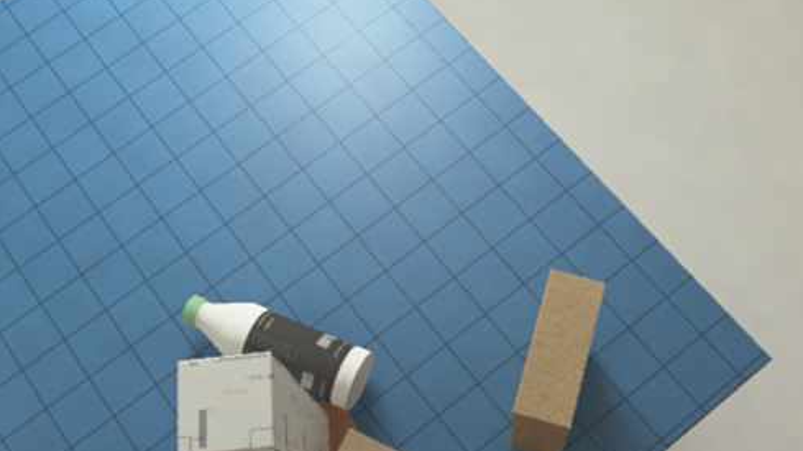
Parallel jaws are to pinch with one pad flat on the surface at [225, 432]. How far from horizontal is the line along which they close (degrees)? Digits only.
90
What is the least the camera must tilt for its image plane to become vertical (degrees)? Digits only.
68
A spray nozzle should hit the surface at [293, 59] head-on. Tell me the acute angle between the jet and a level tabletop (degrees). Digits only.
90
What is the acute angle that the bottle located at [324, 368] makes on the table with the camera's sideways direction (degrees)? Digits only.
24
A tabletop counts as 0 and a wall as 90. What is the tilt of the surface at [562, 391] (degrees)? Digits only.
0
